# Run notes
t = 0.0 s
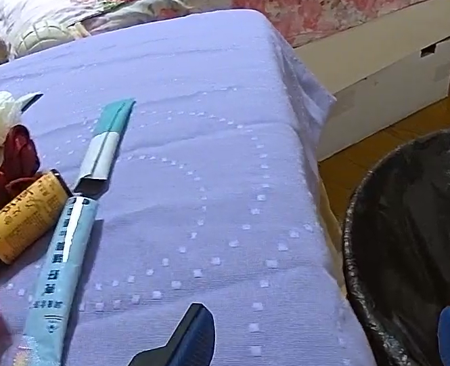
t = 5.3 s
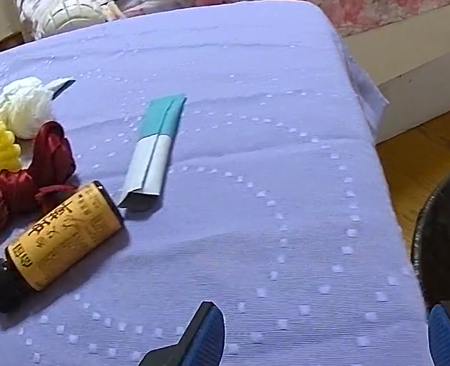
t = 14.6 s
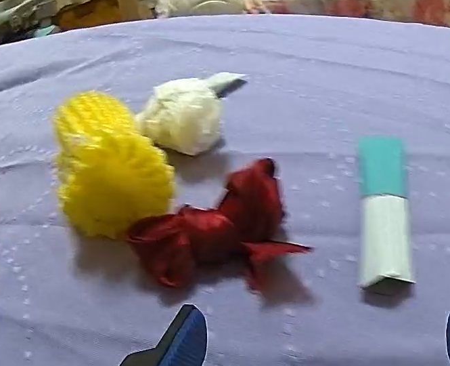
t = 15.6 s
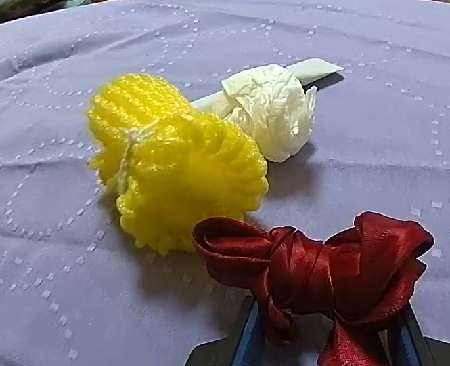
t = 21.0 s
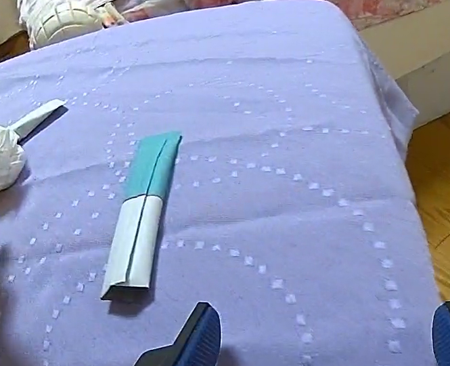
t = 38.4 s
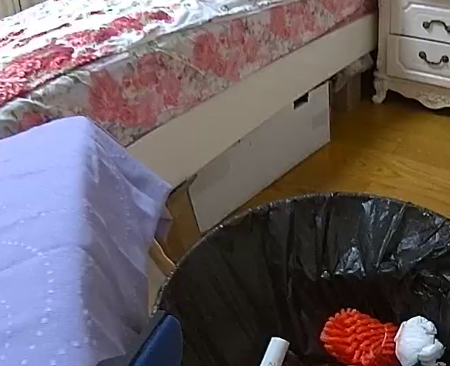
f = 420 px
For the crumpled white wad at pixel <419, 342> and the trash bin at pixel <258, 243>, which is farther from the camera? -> the trash bin
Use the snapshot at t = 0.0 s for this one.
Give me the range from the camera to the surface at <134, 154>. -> 23.6cm
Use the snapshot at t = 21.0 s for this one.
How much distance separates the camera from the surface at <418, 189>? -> 94.6cm
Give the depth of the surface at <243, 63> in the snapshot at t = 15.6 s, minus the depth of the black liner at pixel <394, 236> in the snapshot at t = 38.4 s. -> -9.6cm
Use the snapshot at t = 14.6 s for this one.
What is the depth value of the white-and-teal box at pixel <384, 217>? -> 16.2cm
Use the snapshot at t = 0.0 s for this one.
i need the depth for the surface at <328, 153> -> 116.6cm
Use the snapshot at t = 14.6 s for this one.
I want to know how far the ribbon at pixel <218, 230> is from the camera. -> 16.1cm
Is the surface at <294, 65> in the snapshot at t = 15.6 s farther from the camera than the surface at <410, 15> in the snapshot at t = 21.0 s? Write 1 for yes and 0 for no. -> 0
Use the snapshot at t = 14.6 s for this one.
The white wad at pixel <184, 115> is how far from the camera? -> 20.6cm
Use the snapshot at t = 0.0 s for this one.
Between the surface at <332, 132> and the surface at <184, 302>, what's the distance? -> 103.8cm
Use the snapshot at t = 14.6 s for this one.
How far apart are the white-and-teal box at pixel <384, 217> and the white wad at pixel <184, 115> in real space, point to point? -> 10.7cm
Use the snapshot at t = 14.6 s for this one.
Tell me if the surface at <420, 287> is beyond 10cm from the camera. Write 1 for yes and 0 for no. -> 1
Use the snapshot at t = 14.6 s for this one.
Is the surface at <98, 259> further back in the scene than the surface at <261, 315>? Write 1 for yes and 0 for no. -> 1
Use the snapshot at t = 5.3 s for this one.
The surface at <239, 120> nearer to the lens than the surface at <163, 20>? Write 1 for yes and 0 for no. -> 1
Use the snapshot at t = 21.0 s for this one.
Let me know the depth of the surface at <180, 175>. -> 19.1cm
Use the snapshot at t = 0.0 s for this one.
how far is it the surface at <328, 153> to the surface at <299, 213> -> 102.5cm
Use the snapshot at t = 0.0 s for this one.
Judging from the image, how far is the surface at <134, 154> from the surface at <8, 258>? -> 9.1cm
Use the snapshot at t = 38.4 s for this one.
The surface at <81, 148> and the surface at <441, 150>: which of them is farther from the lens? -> the surface at <441, 150>
